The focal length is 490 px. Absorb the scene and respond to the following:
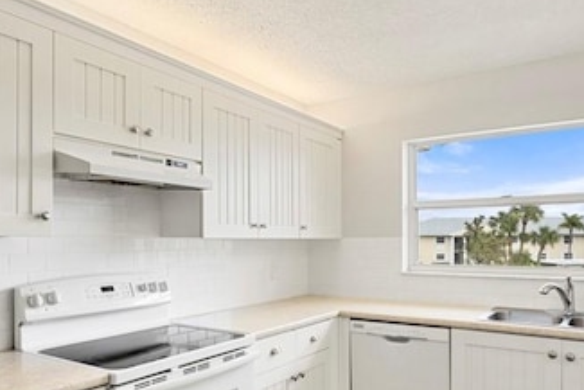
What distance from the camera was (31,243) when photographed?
2.12 metres

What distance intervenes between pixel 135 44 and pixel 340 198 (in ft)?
6.68

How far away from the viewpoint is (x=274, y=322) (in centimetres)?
261

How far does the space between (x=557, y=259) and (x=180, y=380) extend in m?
2.48

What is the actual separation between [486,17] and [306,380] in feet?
7.12

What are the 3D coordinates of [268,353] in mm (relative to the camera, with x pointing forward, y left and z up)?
(2426, 119, -821)

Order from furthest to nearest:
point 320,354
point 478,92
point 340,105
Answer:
point 340,105 > point 478,92 > point 320,354

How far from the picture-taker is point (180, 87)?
2476 millimetres

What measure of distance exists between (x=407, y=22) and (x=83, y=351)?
2261mm

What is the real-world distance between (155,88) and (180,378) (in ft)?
4.35

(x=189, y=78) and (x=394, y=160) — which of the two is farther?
(x=394, y=160)

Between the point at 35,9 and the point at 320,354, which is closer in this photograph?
the point at 35,9

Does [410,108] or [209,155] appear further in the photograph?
[410,108]

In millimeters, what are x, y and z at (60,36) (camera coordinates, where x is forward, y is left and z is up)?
(1987, 900, 603)

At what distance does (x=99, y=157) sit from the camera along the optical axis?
206cm

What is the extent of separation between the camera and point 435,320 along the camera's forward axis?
8.68 feet

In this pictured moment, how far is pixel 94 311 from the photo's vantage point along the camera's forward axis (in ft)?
7.21

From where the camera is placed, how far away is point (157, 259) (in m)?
2.68

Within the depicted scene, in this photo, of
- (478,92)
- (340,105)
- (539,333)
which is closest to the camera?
(539,333)

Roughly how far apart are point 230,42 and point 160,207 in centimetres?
103

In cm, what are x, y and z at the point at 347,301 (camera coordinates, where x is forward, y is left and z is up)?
(356, -42, -80)

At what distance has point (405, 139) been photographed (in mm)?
3605

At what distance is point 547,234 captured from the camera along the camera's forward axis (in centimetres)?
311
